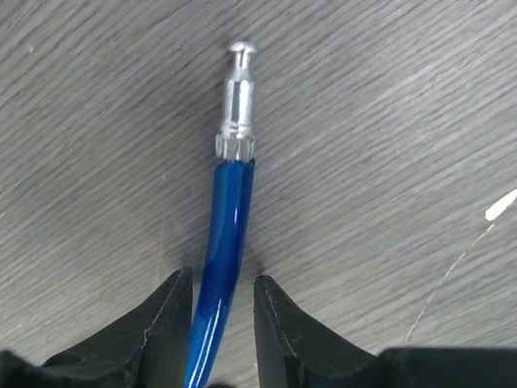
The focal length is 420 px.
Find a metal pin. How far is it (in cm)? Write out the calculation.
Position in the image: (235, 136)
Edge pixels: (233, 160), (243, 41)
Apparent size = sqrt((243 - 233)^2 + (160 - 41)^2) = 119 px
Actual size: about 3.4 cm
Distance = focal length * actual size / apparent size = 420 * 3.4 / 119 = 12.0 cm
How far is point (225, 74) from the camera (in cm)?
12.4
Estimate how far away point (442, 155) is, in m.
0.131
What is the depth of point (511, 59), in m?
0.118
